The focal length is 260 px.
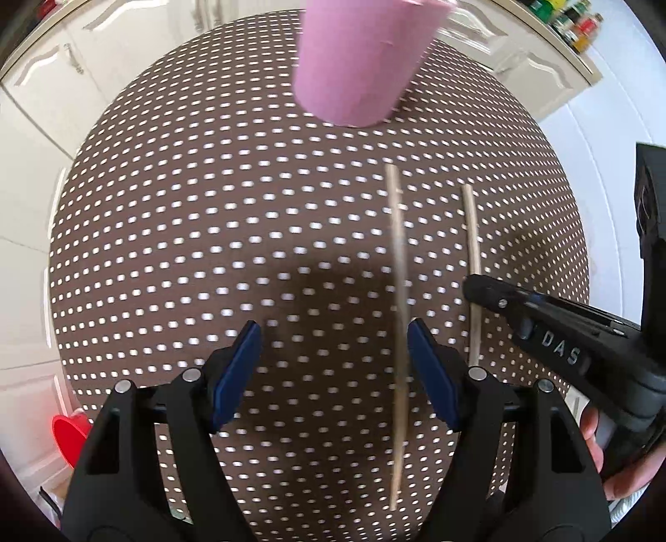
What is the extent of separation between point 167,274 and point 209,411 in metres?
0.093

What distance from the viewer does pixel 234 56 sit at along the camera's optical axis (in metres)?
0.160

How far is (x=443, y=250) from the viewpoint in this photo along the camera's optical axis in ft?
0.530

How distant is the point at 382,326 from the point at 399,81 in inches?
5.84

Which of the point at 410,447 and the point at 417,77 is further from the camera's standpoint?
the point at 417,77

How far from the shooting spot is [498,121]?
20.8cm

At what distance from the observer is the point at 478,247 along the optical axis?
6.55 inches

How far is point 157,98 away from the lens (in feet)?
0.461

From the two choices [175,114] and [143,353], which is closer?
[143,353]

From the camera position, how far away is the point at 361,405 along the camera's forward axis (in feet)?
0.438

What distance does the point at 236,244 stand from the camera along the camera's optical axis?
13.6cm

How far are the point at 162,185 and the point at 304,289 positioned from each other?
11.3 cm

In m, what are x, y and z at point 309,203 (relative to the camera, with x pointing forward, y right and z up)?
(0.149, -0.015, 0.032)

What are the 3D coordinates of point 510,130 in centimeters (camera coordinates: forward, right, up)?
(21.0, 19.5, 14.1)

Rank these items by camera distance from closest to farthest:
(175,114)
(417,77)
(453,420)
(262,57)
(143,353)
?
1. (453,420)
2. (143,353)
3. (175,114)
4. (262,57)
5. (417,77)

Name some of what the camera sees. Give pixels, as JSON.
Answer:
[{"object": "red bowl", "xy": [69, 434]}]

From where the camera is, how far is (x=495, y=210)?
0.180 metres

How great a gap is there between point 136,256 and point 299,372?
0.393ft
